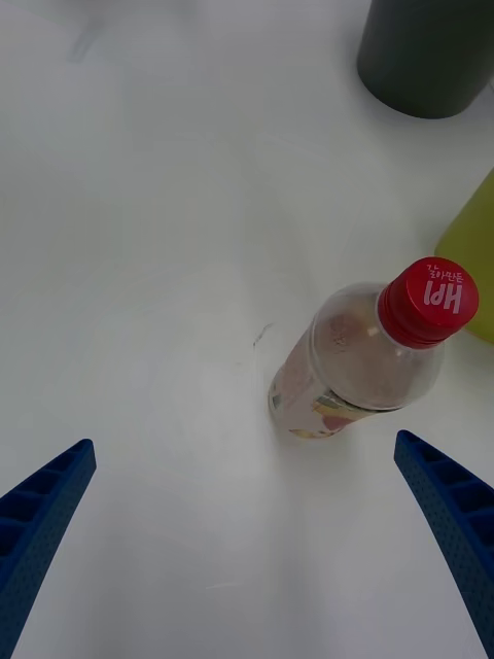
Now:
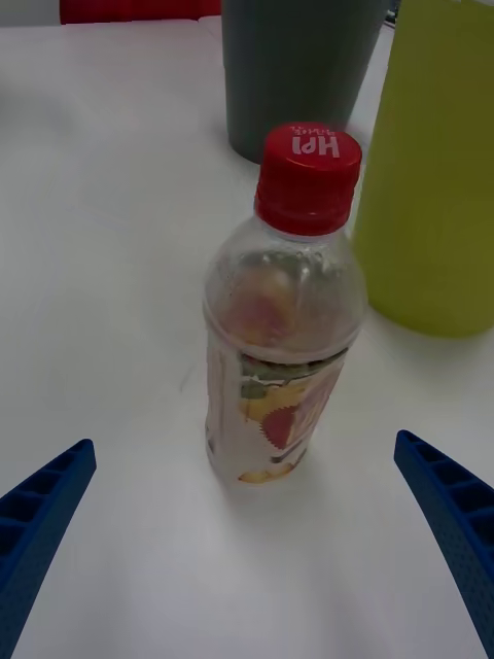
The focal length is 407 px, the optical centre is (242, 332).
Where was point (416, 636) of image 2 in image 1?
[382, 568]
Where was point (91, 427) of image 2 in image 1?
[183, 357]
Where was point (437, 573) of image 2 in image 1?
[414, 534]
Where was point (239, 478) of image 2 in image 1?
[290, 430]
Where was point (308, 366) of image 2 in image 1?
[375, 409]
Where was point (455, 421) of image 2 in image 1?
[475, 427]
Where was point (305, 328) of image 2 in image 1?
[382, 392]
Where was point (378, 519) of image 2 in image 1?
[384, 485]
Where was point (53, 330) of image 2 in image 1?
[160, 258]
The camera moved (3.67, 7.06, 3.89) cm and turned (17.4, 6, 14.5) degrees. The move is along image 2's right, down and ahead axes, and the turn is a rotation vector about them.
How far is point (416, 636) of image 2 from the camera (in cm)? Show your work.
Same point in image 1: (382, 568)
Lens distortion: too large to triangulate
Depth by eye ≈ 21.1 cm
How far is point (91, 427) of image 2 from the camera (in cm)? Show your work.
Same point in image 1: (183, 357)
Lens distortion: small
Without the rotation = (183, 357) rotated by (-17.4, -6, -14.5) degrees = (158, 510)
Disparity in y = 510 - 427 = 83 px
Pixels from centre = 510 - 332 = 178 px
Depth = (focal length · move down - pixels from centre · move ahead) / disparity = (407 · 7.06 - 178 · 3.89) / 83 = (2873.42 - 692.42) / 83 = 2181 / 83 = 26.3 cm
